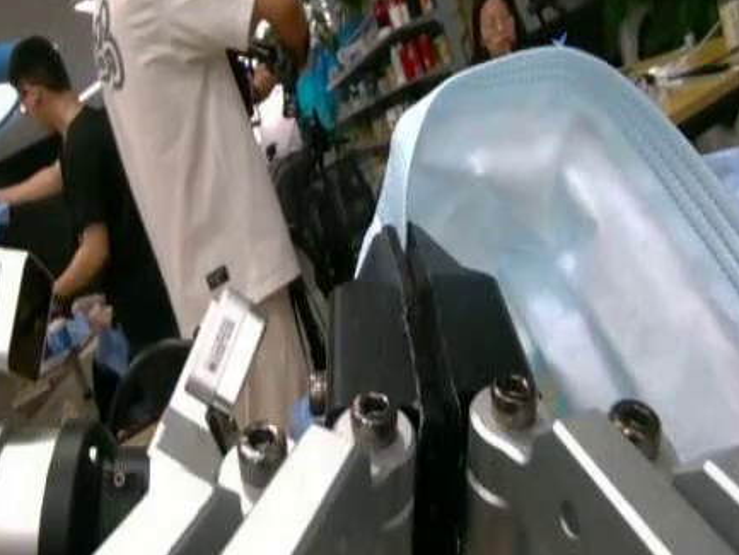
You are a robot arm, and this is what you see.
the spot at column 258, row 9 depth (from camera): 1.15 meters
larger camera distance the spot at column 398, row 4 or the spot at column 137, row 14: The spot at column 398, row 4
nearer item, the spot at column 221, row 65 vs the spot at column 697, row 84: The spot at column 221, row 65
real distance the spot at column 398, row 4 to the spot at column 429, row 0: 0.19 meters
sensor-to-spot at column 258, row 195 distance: 1.27 meters
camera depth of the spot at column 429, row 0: 3.06 meters
